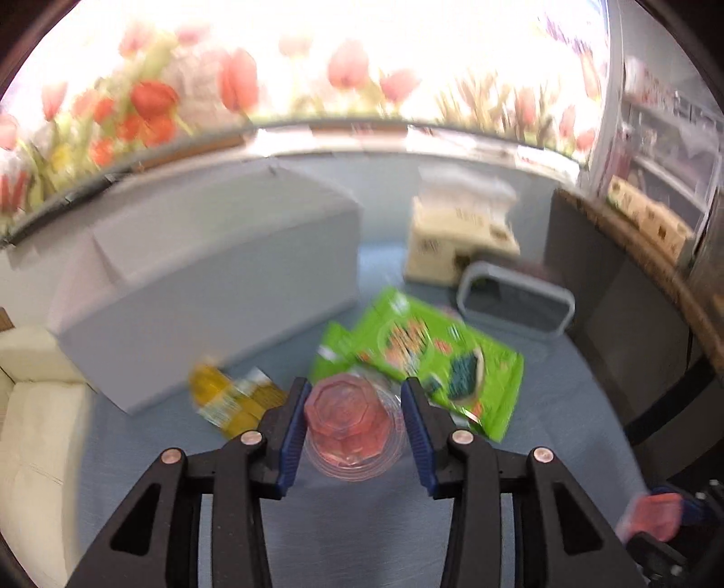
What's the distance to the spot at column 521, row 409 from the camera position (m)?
0.217 metres
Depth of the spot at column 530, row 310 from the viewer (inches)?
10.5 inches
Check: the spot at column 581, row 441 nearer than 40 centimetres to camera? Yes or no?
Yes
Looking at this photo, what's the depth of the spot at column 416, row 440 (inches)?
3.4 inches
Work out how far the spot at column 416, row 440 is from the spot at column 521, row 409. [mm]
191 millimetres
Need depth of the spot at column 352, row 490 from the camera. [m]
0.171 metres
